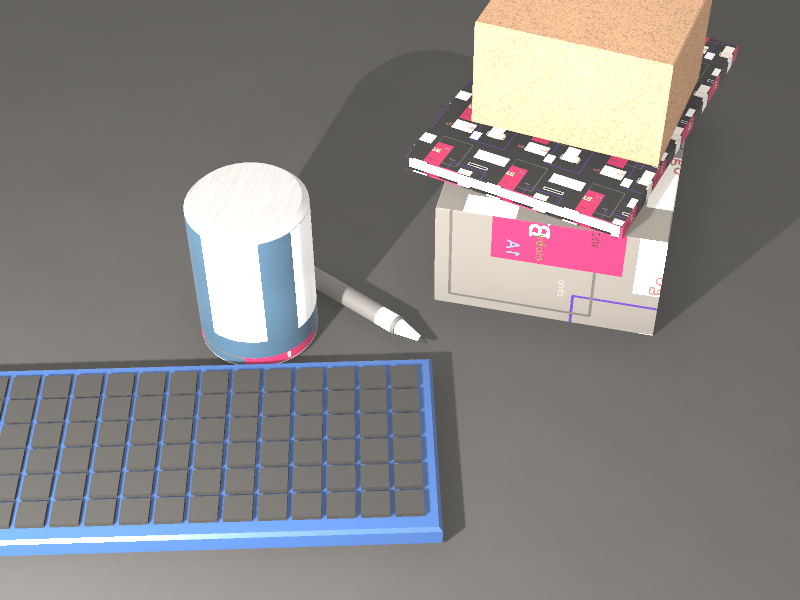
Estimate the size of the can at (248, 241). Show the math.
Actual span ~ 12.3 cm
Edge pixels: (243, 163), (257, 363)
Apparent span = sqrt((257 - 243)**2 + (363 - 163)**2) = 200 px
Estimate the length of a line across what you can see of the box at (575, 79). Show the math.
Actual span ~ 14.8 cm
Edge pixels: (473, 76), (695, 83)
Apparent span = sqrt((695 - 473)**2 + (83 - 76)**2) = 222 px
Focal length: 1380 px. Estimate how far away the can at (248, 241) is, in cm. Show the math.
Distance = focal length * actual span / apparent span = 1380 * 12.3 / 200 = 84.9 cm
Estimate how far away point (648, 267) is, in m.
0.84
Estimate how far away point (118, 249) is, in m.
0.94
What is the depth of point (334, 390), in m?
0.83
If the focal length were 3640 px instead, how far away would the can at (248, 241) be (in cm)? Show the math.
Distance = focal length * actual span / apparent span = 3640 * 12.3 / 200 = 223.9 cm
